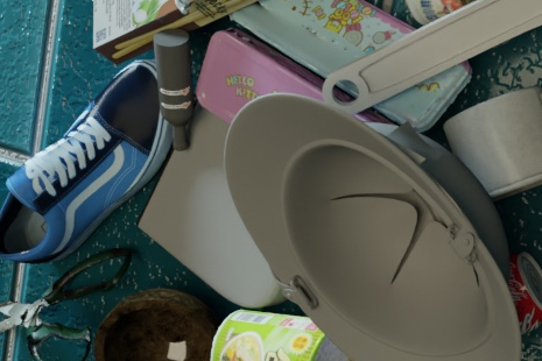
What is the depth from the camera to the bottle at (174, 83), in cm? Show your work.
Edge pixels: (170, 30), (182, 150)
True span across the view ≈ 10.4 cm
Span in the image = √((182 - 170)² + (150 - 30)²) = 121 px
Focal length ≈ 1070 px
Distance = focal length × true span / span in the image = 1070 × 10.4 / 121 = 92.0 cm
